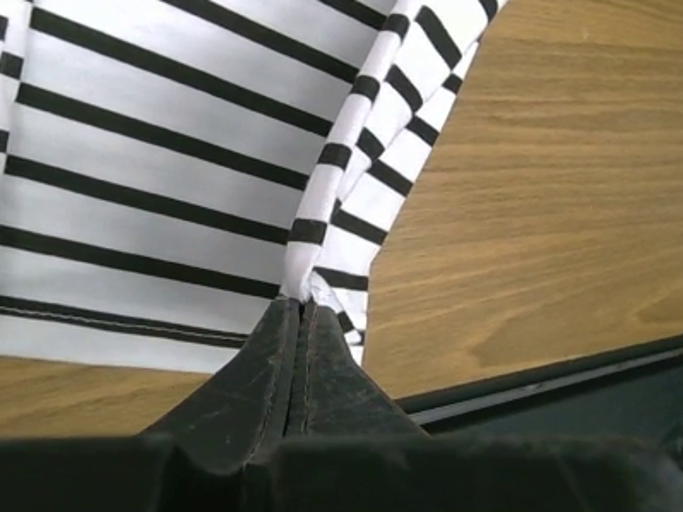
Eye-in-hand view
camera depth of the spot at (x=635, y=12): 269 mm
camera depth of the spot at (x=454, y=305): 267 mm
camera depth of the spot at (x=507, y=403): 309 mm
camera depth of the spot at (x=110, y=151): 181 mm
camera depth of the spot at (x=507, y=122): 252 mm
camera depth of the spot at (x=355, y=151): 180 mm
